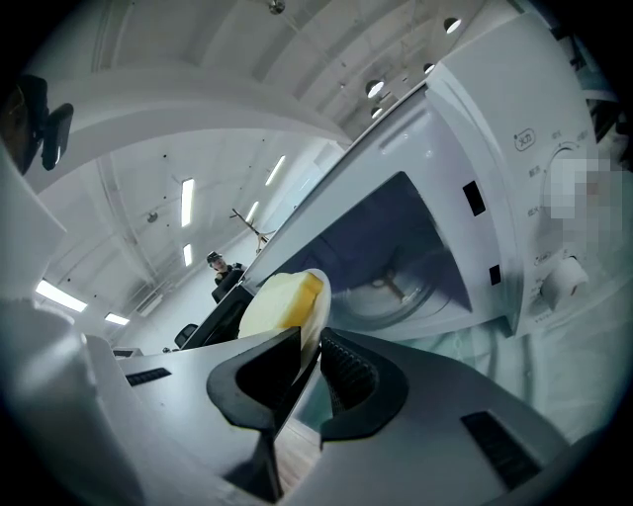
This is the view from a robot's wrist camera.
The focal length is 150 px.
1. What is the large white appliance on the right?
It is a microwave oven.
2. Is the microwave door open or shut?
The microwave door is shut.
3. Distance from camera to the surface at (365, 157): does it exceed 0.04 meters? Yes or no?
yes
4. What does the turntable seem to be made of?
Clear glass
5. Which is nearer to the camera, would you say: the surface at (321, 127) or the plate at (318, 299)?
plate at (318, 299)
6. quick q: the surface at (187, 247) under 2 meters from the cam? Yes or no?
no
